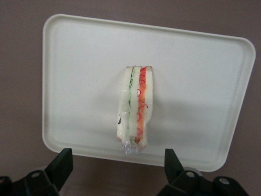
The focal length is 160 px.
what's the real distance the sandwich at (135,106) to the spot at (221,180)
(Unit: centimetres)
15.3 centimetres
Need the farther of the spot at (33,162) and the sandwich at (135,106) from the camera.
The spot at (33,162)
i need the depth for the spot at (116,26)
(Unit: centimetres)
28.2 centimetres
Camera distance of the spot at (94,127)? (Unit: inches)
12.7 inches
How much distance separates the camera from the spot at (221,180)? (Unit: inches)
3.8 inches
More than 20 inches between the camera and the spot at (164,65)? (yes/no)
No
